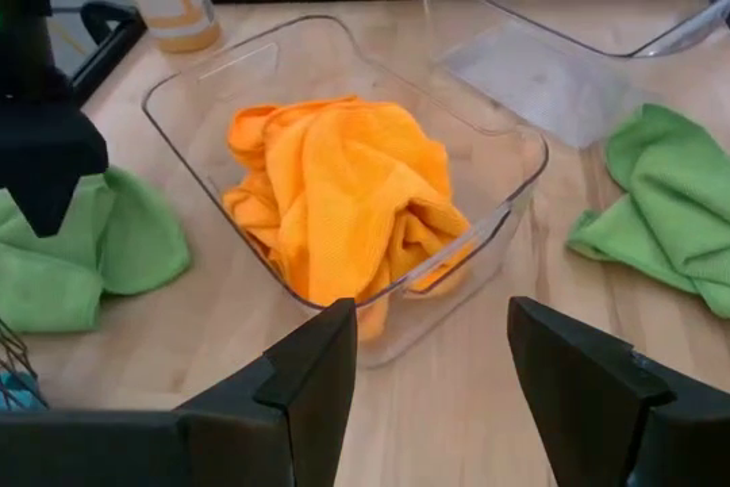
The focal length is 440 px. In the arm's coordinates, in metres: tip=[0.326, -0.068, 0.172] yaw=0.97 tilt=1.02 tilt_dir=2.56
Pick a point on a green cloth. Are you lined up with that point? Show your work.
Green cloth: at (694, 227)
Going straight down, the gripper lands at: (420, 477)
Gap right in the picture ~ 0.192 m
Gap up in the picture ~ 0.141 m
Picture right, in the arm's axes = (cos(yaw), sin(yaw)) = (cos(0.97), sin(0.97)) = (0.565, 0.825)
Picture up, in the arm's axes = (-sin(yaw), cos(yaw)) = (-0.825, 0.565)
Move = gap right * picture right + gap up * picture up = 0.192 * (0.565, 0.825) + 0.141 * (-0.825, 0.565) = (-0.008, 0.238) m
Target = tip + move = (0.326, -0.068) + (-0.008, 0.238) = (0.318, 0.170) m
Length of the move = sqrt((-0.008)**2 + 0.238**2) = 0.238 m
Lined up (within 0.02 m)? 0.238 >= 0.02, so no
